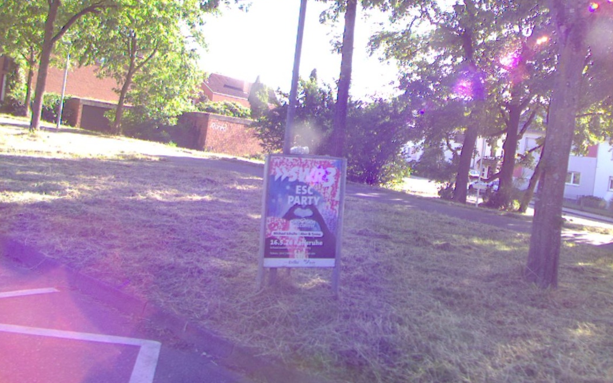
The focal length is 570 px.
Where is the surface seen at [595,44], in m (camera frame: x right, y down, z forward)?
(2.86, -1.39, 5.32)

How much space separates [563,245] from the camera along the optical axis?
5770 millimetres

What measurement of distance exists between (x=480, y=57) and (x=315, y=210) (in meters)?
20.5

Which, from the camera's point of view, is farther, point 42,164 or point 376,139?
point 376,139

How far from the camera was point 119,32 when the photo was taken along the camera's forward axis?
31900 millimetres

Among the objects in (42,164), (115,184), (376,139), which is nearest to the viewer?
(115,184)

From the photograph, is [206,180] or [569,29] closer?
[569,29]

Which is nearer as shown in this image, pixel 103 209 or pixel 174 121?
pixel 103 209

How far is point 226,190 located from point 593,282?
25.4ft

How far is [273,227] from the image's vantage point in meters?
8.12

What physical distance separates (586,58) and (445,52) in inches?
856

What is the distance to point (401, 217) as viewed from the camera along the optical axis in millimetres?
11430

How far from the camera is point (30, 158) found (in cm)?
1430

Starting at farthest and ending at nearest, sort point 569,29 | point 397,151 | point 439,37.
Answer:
point 397,151 → point 439,37 → point 569,29

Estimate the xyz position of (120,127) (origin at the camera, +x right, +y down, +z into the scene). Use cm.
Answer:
(-974, -335, 3160)

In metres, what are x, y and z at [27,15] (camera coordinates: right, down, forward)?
(-10.59, -6.55, 22.93)

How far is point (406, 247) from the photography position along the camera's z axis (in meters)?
7.92

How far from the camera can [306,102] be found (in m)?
24.7

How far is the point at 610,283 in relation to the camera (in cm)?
694

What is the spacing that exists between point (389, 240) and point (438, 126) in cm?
1524

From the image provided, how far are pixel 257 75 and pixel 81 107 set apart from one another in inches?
491

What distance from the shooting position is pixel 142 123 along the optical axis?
3299 centimetres

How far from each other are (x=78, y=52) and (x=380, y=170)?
2155cm
